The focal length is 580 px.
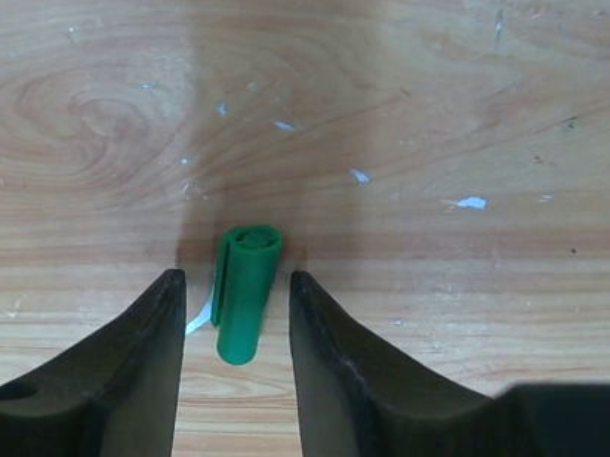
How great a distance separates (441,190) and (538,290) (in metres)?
0.040

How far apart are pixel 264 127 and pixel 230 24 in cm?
2.4

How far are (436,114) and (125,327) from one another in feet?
0.249

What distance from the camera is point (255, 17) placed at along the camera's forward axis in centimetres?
11.2

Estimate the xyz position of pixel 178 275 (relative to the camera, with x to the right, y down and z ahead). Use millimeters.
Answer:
(-31, 12, 139)

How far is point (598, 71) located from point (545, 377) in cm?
8.9

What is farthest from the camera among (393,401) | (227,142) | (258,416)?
(258,416)

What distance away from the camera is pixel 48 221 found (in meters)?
0.142

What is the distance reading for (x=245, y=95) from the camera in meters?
0.121

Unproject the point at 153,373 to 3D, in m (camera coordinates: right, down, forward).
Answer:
(-0.024, 0.023, 0.090)

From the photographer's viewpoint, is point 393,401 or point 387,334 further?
point 387,334

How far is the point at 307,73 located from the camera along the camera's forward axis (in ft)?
0.388

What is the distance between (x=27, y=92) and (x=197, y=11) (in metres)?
0.044

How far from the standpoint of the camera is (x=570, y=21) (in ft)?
0.366

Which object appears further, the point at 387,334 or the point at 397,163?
the point at 387,334

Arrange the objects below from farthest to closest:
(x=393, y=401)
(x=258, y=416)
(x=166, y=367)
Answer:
(x=258, y=416) > (x=166, y=367) > (x=393, y=401)

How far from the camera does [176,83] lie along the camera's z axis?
120 mm

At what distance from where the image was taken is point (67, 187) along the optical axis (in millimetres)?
136

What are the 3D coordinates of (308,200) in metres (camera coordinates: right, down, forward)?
(0.001, -0.007, 0.136)

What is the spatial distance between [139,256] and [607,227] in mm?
113

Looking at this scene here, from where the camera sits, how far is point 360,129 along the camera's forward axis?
125 millimetres

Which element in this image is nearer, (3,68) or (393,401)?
(393,401)

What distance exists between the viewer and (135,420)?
0.245ft
